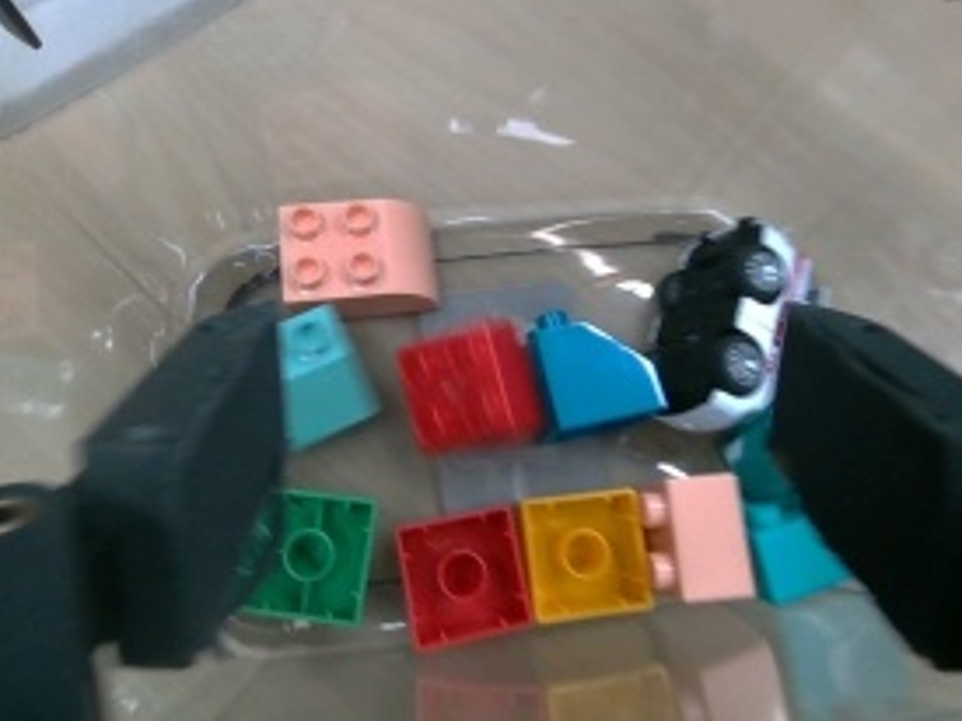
In standard pixel coordinates, does the blue brick near (589, 376) have a smaller x-coordinate than the teal brick near (327, 376)? Format: JSON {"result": "no"}
If the teal brick near (327, 376) were shoved straight toward the blue brick near (589, 376), which way would it slide in the camera's view, right or left? Format: JSON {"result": "right"}
Cutting away the image from the top down, is the red brick near (470, 383) gone before the salmon brick near (358, 253)? Format: JSON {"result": "no"}
